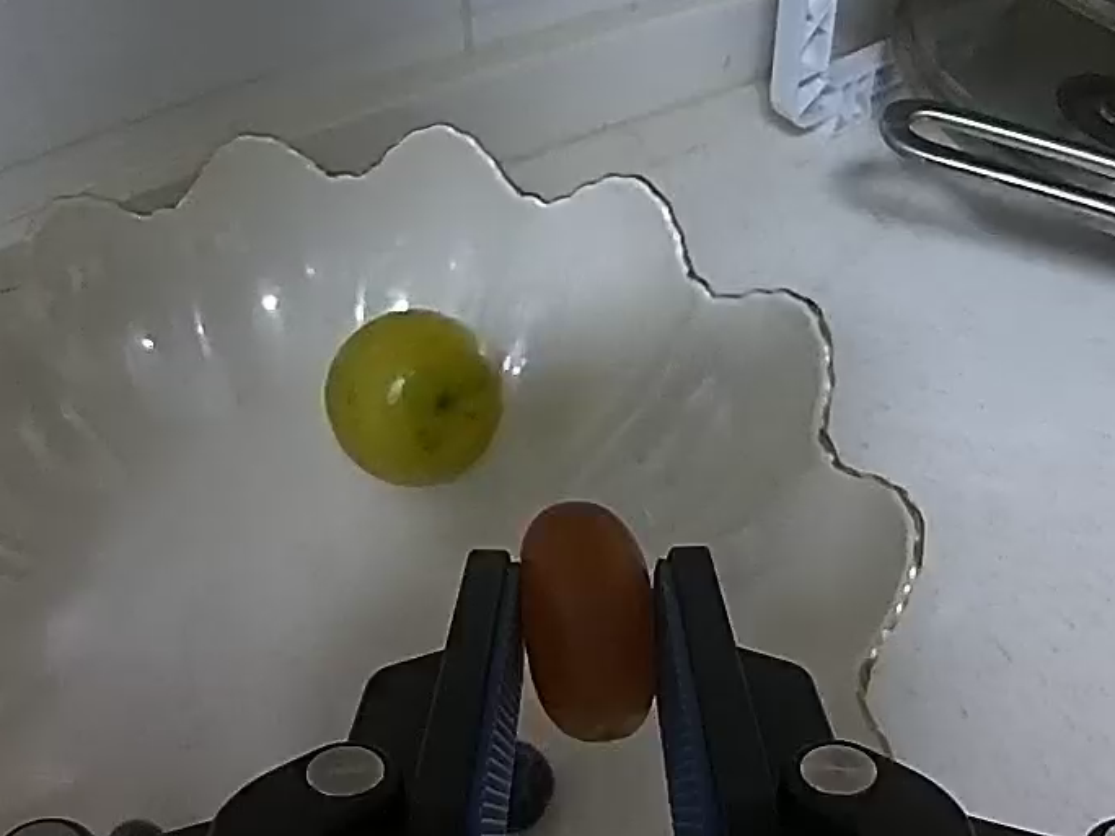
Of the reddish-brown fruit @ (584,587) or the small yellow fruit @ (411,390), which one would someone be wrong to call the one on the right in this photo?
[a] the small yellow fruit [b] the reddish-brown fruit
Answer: a
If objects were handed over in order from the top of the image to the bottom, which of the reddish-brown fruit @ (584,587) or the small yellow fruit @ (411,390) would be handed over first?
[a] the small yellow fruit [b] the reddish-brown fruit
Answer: a
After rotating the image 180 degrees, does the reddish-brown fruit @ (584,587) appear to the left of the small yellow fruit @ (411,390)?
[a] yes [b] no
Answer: a
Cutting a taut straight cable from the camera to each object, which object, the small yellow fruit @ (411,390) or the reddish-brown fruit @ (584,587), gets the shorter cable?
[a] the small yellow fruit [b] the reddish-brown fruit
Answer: b
